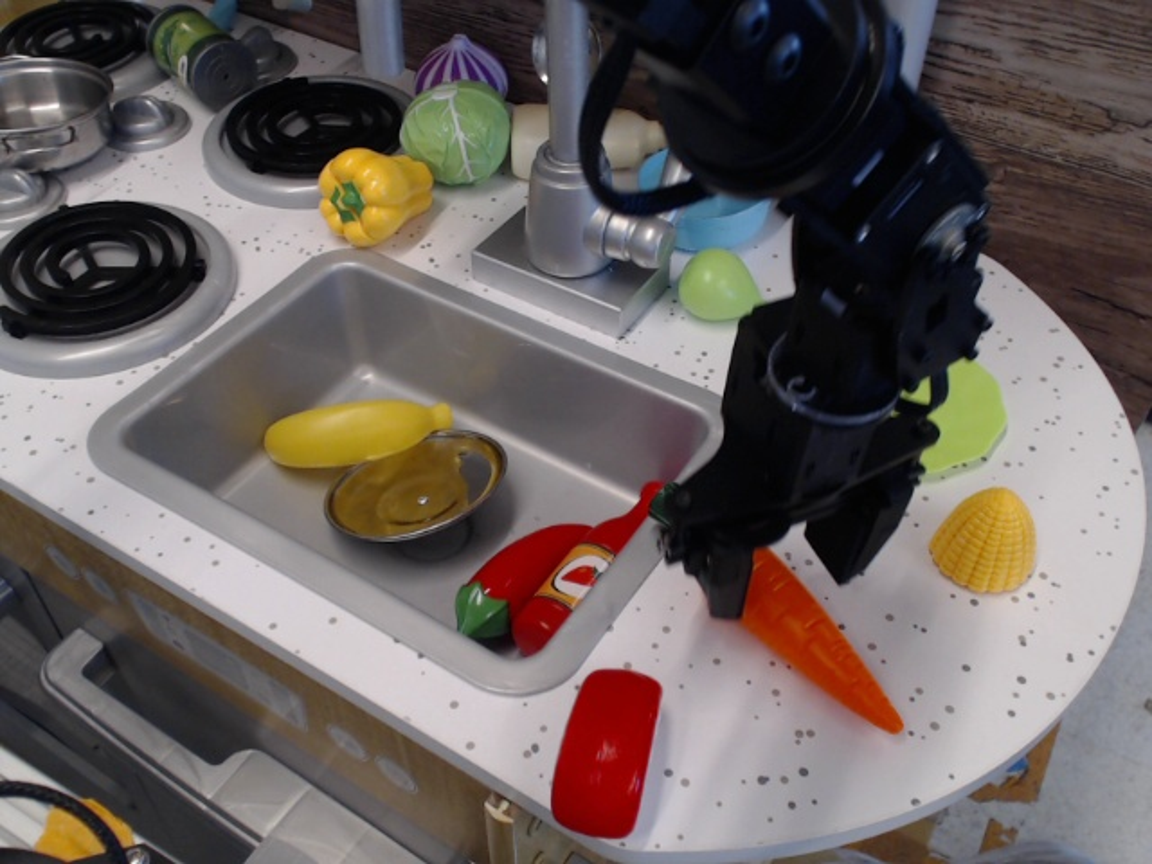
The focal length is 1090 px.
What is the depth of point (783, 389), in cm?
32.4
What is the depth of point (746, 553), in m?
0.361
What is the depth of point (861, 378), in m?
0.308
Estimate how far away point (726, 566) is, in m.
0.361
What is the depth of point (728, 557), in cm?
35.8
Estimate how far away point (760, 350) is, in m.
0.342
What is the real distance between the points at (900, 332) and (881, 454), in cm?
9.0
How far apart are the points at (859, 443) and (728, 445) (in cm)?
4.5
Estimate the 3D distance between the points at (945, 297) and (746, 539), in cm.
11.2
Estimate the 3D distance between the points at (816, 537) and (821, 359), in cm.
12.5
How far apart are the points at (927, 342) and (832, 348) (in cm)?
2.6
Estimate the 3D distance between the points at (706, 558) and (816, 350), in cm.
8.8
